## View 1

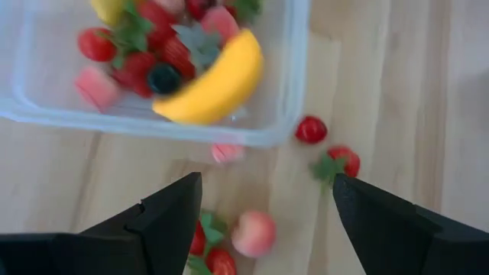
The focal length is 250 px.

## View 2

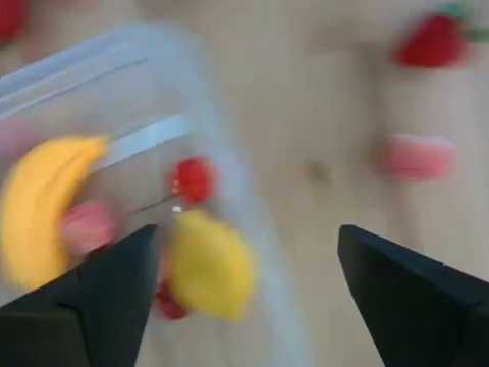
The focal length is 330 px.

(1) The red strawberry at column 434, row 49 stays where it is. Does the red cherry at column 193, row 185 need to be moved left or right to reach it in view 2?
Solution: right
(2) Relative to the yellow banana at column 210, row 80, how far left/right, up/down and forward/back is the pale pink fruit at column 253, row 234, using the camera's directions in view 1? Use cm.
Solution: 3.4 right, then 11.8 down, then 0.9 back
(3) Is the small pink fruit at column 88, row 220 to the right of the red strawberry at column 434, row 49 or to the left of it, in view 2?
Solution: left
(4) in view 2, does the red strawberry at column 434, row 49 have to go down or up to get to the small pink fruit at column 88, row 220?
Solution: down
